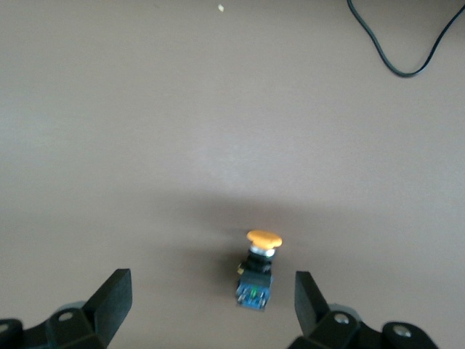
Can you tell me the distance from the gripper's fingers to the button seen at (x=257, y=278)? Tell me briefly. About 146 millimeters straight-line.
